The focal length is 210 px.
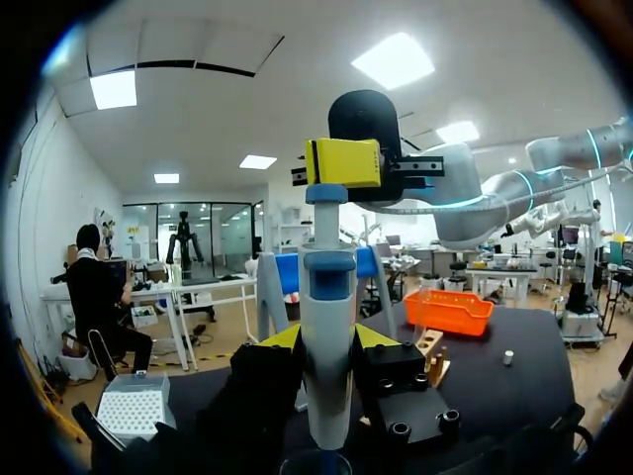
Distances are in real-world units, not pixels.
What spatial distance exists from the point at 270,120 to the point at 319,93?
2.611ft

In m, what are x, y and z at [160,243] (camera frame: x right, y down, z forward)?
(-4.325, -0.105, 4.230)

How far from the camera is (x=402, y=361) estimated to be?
0.070 meters

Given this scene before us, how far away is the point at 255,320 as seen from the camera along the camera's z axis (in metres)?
2.696

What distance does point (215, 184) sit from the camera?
14.989 feet

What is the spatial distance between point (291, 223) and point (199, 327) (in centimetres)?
330.2

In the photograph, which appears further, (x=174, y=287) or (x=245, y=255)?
(x=245, y=255)

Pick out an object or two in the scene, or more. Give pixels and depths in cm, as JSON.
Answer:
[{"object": "pipette", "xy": [327, 327], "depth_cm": 9.1}]

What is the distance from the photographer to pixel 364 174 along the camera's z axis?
0.100 m

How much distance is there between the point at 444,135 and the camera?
250.1 cm

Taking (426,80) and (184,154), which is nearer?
(426,80)

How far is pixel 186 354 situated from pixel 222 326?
0.857m

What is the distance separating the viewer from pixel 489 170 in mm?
3451

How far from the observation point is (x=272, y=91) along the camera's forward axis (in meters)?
1.699

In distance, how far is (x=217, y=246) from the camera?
5.269m

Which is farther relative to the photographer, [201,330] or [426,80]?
[201,330]

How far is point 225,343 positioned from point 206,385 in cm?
197.7

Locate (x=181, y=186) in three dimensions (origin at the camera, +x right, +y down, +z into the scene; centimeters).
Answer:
(-363.0, -153.8, 418.4)
